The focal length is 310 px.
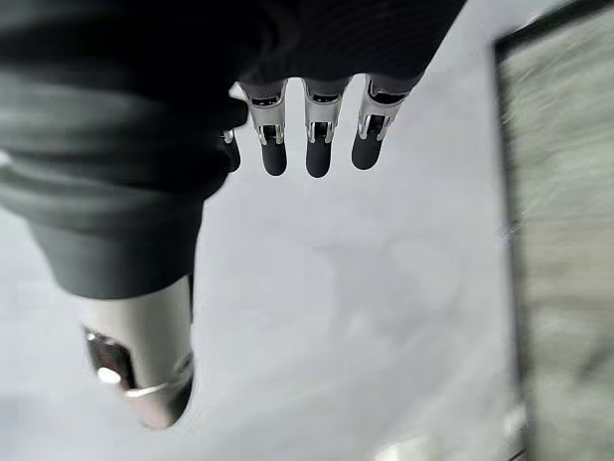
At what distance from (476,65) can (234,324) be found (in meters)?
0.654

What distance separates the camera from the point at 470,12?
62.1cm

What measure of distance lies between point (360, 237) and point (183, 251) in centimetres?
39.0

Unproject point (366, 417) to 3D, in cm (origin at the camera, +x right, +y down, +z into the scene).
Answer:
(8.1, 26.0, 42.9)

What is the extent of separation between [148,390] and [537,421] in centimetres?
83.2

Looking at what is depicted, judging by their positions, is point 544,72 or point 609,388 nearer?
point 609,388

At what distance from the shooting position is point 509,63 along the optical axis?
686 millimetres

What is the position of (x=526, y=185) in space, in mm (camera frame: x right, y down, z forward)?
(465, -95, 703)

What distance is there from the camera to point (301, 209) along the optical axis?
0.394 metres

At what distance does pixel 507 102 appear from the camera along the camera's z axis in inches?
26.65

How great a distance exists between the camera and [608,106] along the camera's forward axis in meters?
0.633

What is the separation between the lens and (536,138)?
71.2 cm

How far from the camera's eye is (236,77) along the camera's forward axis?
0.207 feet

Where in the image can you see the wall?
[383,290]

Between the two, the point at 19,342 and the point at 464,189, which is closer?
the point at 19,342

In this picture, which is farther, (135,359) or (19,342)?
(19,342)

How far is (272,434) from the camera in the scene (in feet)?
1.159

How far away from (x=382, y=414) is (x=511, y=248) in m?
0.455
